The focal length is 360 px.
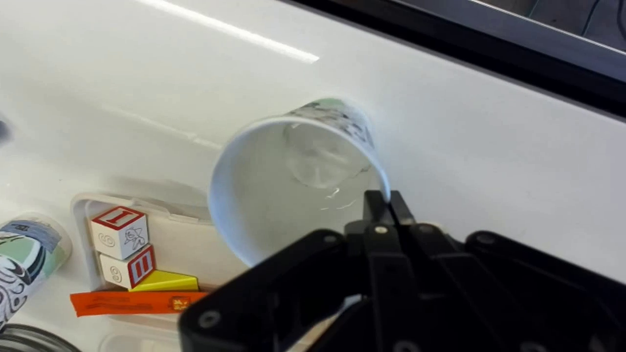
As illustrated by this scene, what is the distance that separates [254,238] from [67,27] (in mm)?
214

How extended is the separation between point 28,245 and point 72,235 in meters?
0.04

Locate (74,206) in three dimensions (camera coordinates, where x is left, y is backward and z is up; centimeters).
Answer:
(21.8, -32.5, -2.6)

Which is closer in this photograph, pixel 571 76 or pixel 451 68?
pixel 451 68

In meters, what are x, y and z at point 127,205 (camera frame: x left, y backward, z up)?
(0.165, -0.316, -0.025)

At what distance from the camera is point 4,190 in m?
0.33

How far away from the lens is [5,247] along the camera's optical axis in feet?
0.97

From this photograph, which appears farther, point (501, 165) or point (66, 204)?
point (66, 204)

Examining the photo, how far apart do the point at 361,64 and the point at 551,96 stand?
0.13 meters

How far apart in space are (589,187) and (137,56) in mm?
338

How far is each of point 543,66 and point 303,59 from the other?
182 mm

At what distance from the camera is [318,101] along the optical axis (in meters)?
0.24

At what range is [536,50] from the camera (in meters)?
0.27

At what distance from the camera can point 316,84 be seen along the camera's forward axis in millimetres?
252

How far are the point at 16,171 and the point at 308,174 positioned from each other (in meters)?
0.27

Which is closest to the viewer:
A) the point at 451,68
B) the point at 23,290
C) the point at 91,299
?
the point at 451,68

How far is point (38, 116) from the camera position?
295 mm

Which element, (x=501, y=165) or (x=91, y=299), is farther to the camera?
(x=91, y=299)

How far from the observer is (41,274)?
12.45 inches

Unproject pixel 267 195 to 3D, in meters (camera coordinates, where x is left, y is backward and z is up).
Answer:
(0.030, -0.223, -0.011)

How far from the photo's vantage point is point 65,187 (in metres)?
0.32

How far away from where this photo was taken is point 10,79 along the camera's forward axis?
284mm

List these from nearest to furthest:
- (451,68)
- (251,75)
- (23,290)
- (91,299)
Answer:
1. (451,68)
2. (251,75)
3. (23,290)
4. (91,299)
